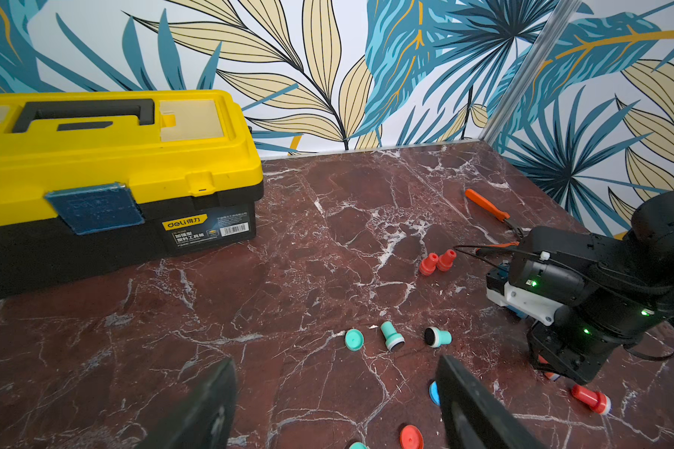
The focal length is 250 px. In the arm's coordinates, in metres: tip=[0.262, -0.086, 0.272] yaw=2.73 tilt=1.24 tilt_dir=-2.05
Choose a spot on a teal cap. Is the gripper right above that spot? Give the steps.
Teal cap: pixel (353, 337)
Going straight down, the gripper lands at: (291, 443)
Error right in the picture ≈ 0.075 m
Error up in the picture ≈ 0.111 m
Picture right, in the arm's axes = (cos(yaw), sin(yaw)) = (cos(2.73), sin(2.73)) = (-0.916, 0.400)
Picture up, in the arm's axes = (-sin(yaw), cos(yaw)) = (-0.400, -0.916)
Move = error right × picture right + error up × picture up = 0.075 × (-0.916, 0.400) + 0.111 × (-0.400, -0.916) = (-0.113, -0.072) m
Target = tip + move = (0.262, -0.086) + (-0.113, -0.072) = (0.149, -0.158) m
Length of the move = √((-0.113)² + (-0.072)²) = 0.134 m
Lined up (within 0.02 m)? 0.134 ≥ 0.02, so no
